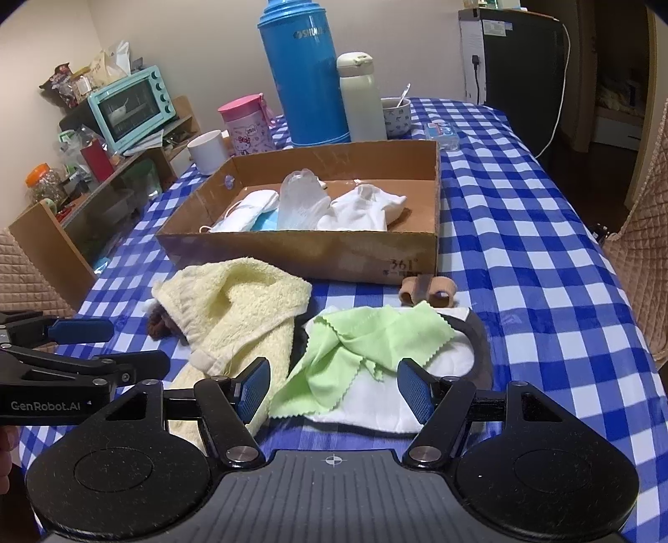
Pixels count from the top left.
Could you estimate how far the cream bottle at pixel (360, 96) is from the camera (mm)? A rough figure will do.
The picture puts the cream bottle at pixel (360, 96) at a depth of 451 mm.
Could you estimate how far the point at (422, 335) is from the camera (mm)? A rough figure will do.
The picture puts the point at (422, 335) at a depth of 231 mm.
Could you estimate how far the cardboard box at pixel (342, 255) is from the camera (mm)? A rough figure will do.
The picture puts the cardboard box at pixel (342, 255) at a depth of 288 mm.
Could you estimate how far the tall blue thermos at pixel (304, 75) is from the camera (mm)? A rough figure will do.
The picture puts the tall blue thermos at pixel (304, 75) at a depth of 447 mm.
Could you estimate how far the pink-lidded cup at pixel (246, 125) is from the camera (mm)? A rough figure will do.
The picture puts the pink-lidded cup at pixel (246, 125) at a depth of 541 mm.
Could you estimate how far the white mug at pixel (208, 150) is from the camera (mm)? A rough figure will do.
The picture puts the white mug at pixel (208, 150) at a depth of 578 mm.
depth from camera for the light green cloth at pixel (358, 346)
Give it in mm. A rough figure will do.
The light green cloth at pixel (358, 346) appears at a camera distance of 226 mm.
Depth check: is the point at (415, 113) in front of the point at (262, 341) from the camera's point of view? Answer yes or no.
no
